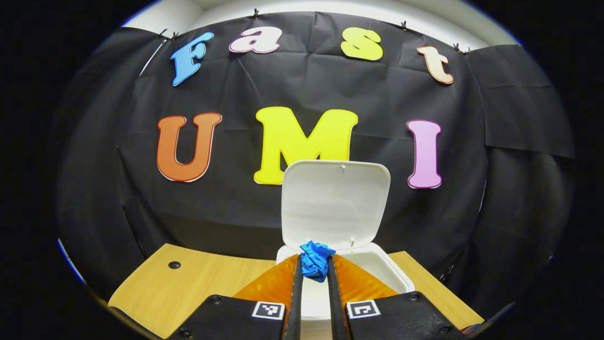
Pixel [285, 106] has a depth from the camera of 54 centimetres.
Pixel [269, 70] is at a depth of 53 centimetres.
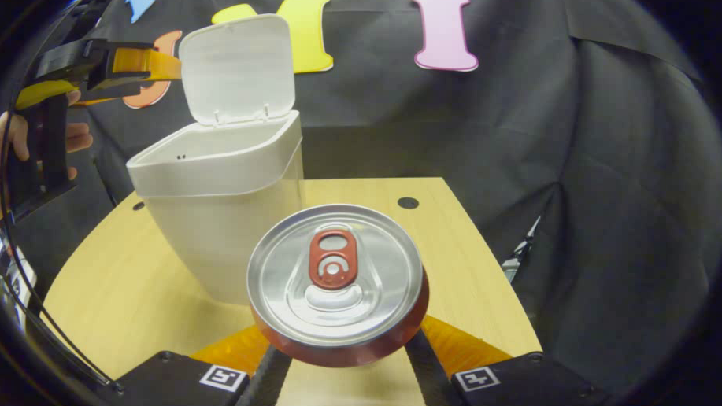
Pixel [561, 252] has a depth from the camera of 64 centimetres.
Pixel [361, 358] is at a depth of 8 centimetres.
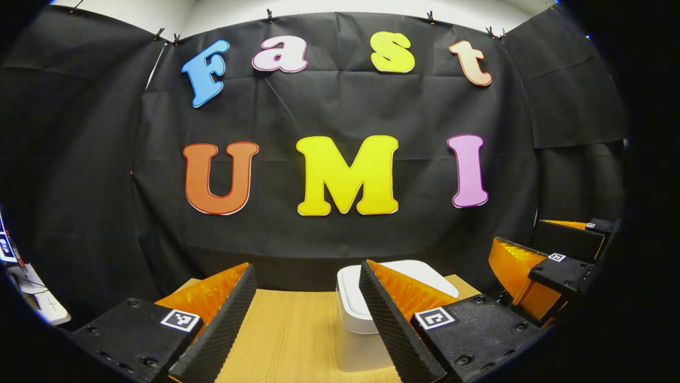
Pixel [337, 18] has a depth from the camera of 63 centimetres.
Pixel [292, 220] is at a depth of 67 centimetres.
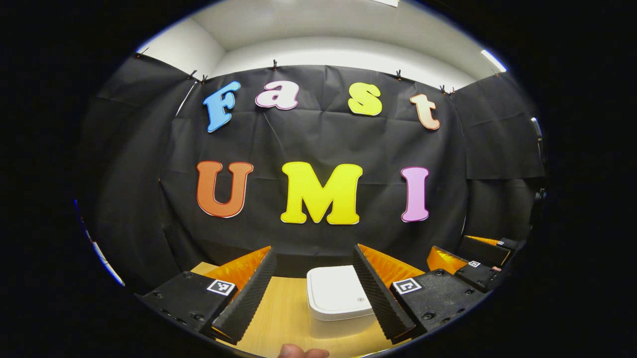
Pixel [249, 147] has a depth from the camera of 61 centimetres.
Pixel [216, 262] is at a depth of 56 centimetres.
